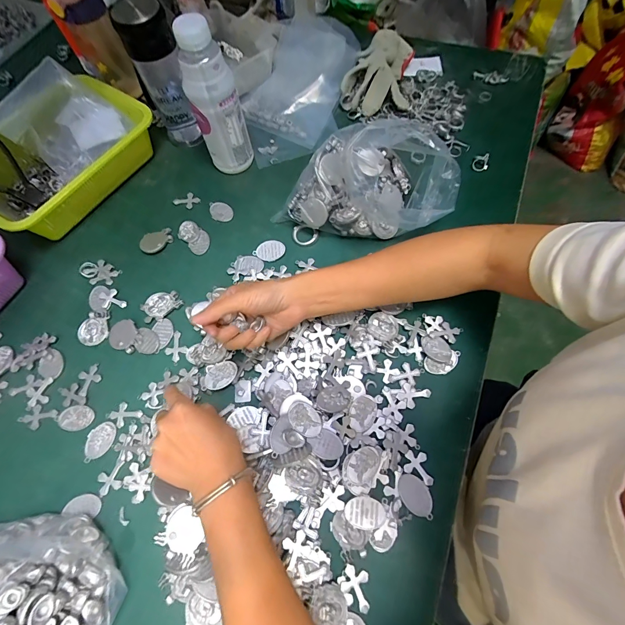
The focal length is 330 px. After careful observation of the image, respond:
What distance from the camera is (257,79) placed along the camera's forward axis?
0.609 meters

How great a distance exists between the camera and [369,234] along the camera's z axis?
1.563 ft

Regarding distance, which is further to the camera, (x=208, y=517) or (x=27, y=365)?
(x=27, y=365)

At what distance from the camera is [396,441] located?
0.373 m

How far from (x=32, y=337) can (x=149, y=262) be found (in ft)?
0.580

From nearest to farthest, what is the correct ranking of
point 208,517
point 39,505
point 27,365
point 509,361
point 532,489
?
point 532,489 → point 208,517 → point 39,505 → point 27,365 → point 509,361

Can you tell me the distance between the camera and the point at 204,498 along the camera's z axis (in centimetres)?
29.2

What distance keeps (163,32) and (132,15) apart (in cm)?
4.3

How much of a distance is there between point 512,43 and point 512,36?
37 millimetres

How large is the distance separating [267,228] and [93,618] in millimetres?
476

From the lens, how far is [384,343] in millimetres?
414

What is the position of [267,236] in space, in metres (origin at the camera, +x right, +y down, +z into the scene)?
(-0.067, -0.114, 0.498)

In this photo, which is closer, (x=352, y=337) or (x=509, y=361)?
(x=352, y=337)

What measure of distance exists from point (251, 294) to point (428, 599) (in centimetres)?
34.0

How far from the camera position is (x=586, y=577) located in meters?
0.181

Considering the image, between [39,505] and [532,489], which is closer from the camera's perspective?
[532,489]

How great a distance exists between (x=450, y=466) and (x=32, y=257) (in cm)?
63.1

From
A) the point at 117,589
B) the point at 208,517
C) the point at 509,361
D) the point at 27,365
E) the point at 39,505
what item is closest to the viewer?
the point at 208,517

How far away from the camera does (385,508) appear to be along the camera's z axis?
35.0cm

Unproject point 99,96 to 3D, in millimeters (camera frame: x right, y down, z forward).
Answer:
(-338, -342, 529)

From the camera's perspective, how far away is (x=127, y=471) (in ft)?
1.231

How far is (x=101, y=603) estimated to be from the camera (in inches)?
12.47

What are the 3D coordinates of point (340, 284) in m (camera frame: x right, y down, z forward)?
(0.030, -0.030, 0.355)
